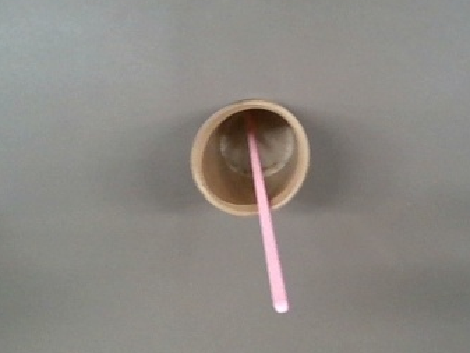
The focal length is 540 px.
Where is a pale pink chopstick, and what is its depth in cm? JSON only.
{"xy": [274, 263], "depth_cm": 31.9}
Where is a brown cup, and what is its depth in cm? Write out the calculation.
Position in the image: (226, 193)
Endpoints: (191, 157), (308, 157)
Apparent size = 308 − 191 = 117 px
Actual size ≈ 8.2 cm
Distance from the camera = focal length × actual size / apparent size = 540 × 8.2 / 117 = 37.8 cm
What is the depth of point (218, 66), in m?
0.485
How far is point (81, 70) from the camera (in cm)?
49.0
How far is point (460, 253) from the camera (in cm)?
51.0
